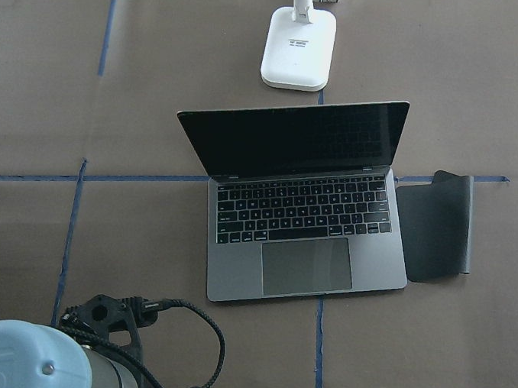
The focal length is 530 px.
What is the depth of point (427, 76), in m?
0.97
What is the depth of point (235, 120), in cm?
90.1
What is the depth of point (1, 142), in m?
0.92
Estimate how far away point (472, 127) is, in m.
0.94
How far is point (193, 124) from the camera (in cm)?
92.4
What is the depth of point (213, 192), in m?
0.88
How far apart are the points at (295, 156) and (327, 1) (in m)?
0.34
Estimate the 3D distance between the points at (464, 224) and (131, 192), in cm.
54.9
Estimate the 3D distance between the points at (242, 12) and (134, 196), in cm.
41.9
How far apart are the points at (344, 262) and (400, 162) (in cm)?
20.6
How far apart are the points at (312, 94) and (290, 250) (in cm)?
30.1
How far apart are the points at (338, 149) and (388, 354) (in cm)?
34.7
